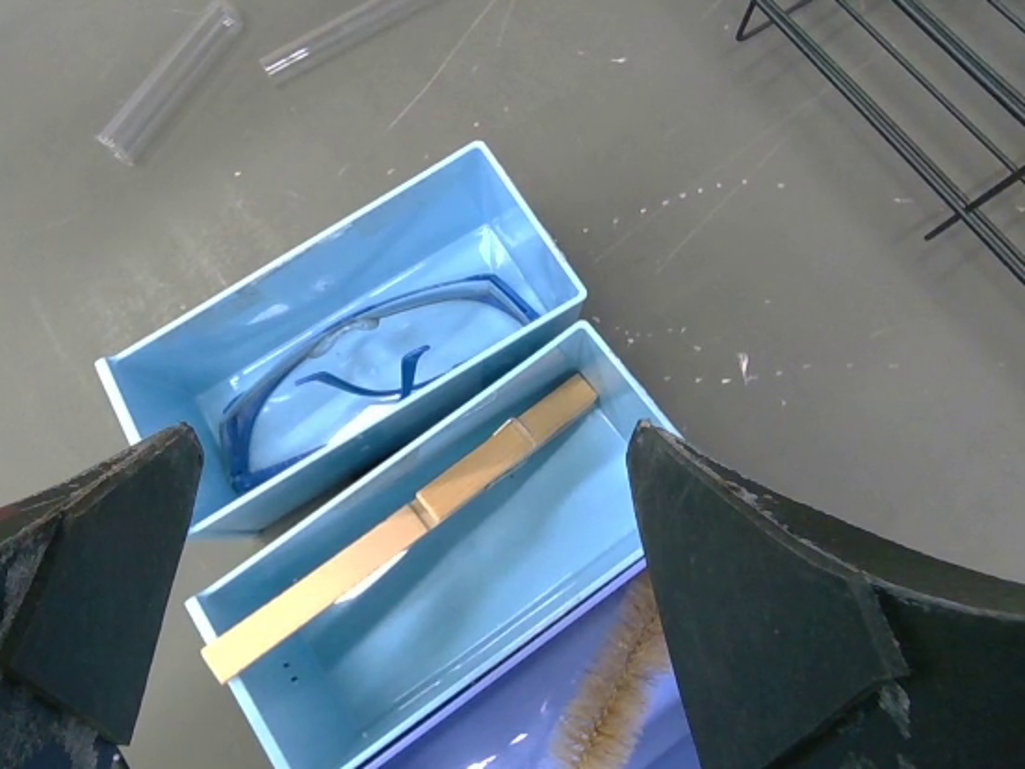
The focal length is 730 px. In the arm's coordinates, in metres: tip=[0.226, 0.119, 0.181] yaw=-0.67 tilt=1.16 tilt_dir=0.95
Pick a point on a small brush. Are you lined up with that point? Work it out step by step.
Small brush: pixel (598, 732)
Where the gripper would land if it went straight down: (449, 495)
Error right in the picture ≈ 0.050 m
Error up in the picture ≈ -0.078 m
Picture right, in the arm's axes = (cos(yaw), sin(yaw)) = (cos(-0.67), sin(-0.67)) = (0.784, -0.621)
Picture up, in the arm's axes = (-sin(yaw), cos(yaw)) = (0.621, 0.784)
Move = error right * picture right + error up * picture up = 0.050 * (0.784, -0.621) + (-0.078) * (0.621, 0.784) = (-0.009, -0.092) m
New position = tip + move = (0.226, 0.119) + (-0.009, -0.092) = (0.217, 0.027) m
Distance to move = sqrt((-0.009)^2 + (-0.092)^2) = 0.092 m
Lined up (within 0.02 m)? 0.092 >= 0.02, so no
